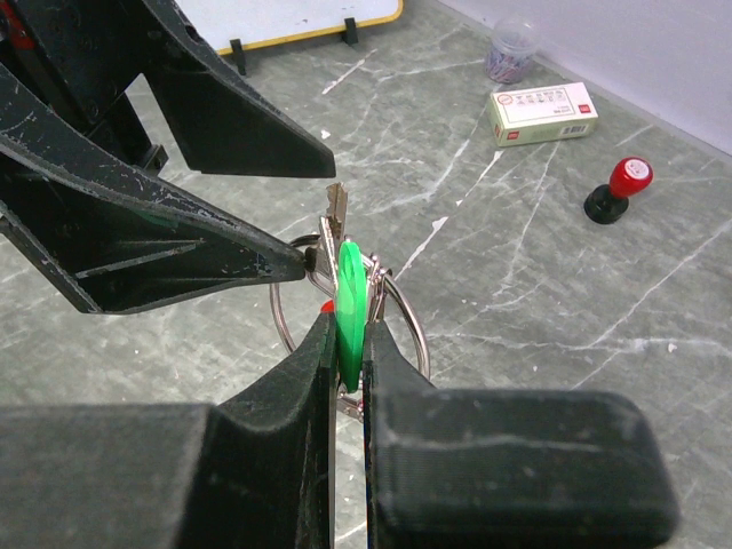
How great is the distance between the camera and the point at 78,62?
160 millimetres

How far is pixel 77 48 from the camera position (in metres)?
0.159

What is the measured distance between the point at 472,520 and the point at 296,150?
19.9 centimetres

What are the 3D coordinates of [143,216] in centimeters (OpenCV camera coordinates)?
(-7.9, -1.9, 15.2)

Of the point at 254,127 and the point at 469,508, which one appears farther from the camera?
the point at 254,127

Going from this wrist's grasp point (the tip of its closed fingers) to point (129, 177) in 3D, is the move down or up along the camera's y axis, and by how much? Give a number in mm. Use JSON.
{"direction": "up", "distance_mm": 46}

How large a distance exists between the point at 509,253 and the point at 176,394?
14.14 inches

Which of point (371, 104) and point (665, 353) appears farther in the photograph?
point (371, 104)

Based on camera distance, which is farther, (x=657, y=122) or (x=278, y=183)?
(x=657, y=122)

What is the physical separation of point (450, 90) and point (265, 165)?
0.420 metres

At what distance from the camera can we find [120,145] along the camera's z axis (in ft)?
0.634

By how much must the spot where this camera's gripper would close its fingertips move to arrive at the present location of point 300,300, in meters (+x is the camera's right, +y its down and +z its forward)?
(-0.072, 0.012, 0.305)

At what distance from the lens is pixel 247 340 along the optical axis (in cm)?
43.7

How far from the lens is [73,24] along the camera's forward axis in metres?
0.157

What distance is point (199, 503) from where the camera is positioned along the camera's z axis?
1.58 inches

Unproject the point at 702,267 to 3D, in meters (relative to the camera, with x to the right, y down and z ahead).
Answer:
(0.350, -0.005, 0.475)

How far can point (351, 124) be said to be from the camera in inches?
21.46

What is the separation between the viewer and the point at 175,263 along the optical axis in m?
0.170

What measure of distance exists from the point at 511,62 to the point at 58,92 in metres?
0.517

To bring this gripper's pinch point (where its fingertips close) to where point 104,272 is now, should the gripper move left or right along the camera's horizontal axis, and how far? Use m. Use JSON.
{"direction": "left", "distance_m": 0.098}

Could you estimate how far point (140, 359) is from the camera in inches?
16.88

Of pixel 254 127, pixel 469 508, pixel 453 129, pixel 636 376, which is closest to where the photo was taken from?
pixel 469 508

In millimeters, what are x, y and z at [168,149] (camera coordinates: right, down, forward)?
(-243, -144, 528)

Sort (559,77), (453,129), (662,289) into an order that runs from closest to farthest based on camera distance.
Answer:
(662,289)
(453,129)
(559,77)

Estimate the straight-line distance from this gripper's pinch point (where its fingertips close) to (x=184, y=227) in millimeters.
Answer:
71

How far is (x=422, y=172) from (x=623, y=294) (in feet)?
0.825

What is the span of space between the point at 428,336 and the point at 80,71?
350mm
